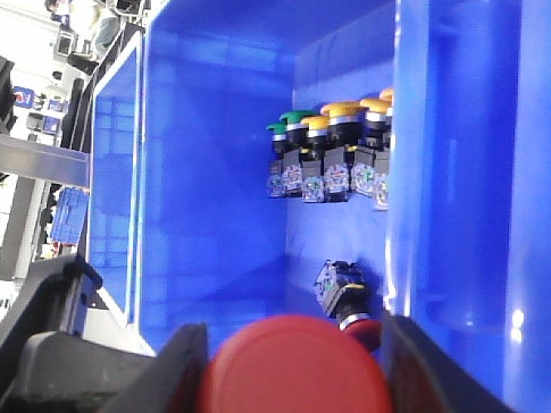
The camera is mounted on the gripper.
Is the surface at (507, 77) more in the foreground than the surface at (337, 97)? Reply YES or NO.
YES
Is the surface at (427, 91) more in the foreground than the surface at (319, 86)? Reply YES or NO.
YES
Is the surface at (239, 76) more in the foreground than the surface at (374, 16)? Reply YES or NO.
NO
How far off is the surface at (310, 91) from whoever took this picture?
It's roughly 57.5 cm from the lens.
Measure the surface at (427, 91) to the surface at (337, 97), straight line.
Approximately 36.9 cm.
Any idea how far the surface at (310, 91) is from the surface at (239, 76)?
Close to 7.7 cm.
